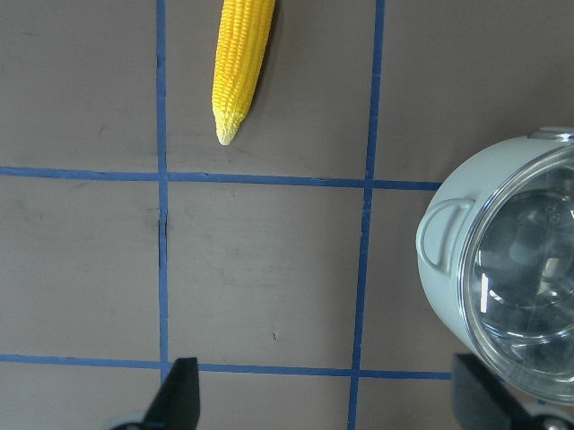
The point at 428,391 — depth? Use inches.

20.4 inches

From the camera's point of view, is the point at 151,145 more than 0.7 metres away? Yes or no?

no

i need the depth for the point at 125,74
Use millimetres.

462 millimetres

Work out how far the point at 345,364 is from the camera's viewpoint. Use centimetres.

51.3 centimetres

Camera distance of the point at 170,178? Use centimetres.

48.0 centimetres

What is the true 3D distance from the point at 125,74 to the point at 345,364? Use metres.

0.428 metres

